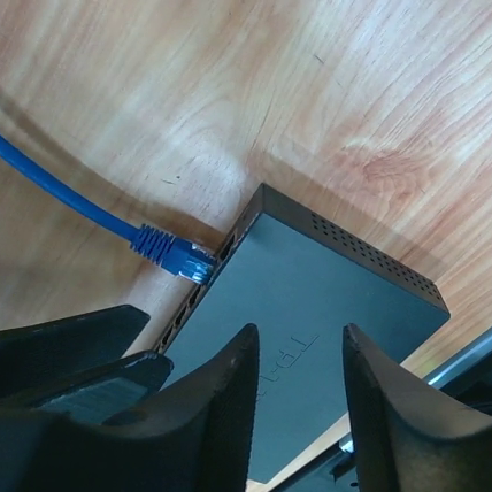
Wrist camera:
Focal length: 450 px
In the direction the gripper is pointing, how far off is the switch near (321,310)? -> ~3.1 centimetres
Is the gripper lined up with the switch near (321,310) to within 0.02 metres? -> No
